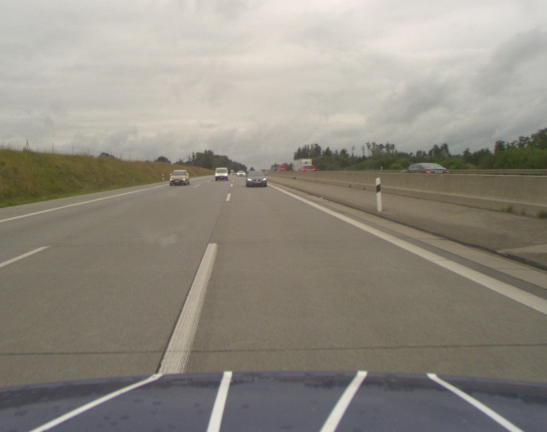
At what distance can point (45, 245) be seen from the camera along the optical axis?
29.6 feet

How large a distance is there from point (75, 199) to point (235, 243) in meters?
18.1

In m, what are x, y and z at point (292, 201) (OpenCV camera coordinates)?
(0.71, -0.74, 19.43)

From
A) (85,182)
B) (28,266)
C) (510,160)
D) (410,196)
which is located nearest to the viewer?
(28,266)

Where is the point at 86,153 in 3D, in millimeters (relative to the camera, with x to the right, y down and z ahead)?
(-23365, -7634, 46155)

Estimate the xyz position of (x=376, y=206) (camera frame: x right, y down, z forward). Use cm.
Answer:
(373, -44, 1556)

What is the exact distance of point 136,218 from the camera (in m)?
13.6

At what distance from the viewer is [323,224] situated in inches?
459

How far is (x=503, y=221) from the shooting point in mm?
10331

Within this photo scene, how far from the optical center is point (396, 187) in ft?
56.7

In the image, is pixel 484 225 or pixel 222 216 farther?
pixel 222 216

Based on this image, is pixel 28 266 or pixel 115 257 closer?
pixel 28 266

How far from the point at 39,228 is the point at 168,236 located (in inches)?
179

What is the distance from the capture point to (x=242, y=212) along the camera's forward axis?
591 inches

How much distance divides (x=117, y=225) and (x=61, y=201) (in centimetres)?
1200

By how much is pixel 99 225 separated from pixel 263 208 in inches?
265

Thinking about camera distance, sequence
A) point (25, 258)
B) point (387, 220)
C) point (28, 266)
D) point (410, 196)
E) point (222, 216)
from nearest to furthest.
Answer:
point (28, 266)
point (25, 258)
point (387, 220)
point (222, 216)
point (410, 196)

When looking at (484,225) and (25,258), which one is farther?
(484,225)

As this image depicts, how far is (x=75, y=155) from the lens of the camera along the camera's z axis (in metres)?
43.8

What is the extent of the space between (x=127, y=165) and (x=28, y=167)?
3052cm

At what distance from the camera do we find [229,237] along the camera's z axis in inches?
385

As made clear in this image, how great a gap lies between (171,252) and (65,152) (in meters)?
40.9

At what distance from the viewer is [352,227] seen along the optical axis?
11.3m
